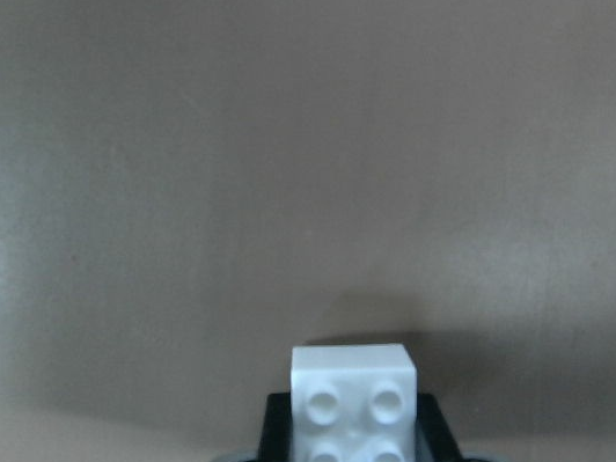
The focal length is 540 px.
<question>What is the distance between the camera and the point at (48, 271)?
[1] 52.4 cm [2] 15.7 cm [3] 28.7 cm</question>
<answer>2</answer>
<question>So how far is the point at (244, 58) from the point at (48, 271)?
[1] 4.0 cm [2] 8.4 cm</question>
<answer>2</answer>
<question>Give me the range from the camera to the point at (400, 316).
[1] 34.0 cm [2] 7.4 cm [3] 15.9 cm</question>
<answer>3</answer>
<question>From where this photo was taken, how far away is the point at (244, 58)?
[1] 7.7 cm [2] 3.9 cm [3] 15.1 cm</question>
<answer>3</answer>
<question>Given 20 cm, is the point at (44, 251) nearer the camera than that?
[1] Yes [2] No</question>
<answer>1</answer>
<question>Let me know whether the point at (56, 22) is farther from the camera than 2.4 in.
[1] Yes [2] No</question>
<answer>1</answer>
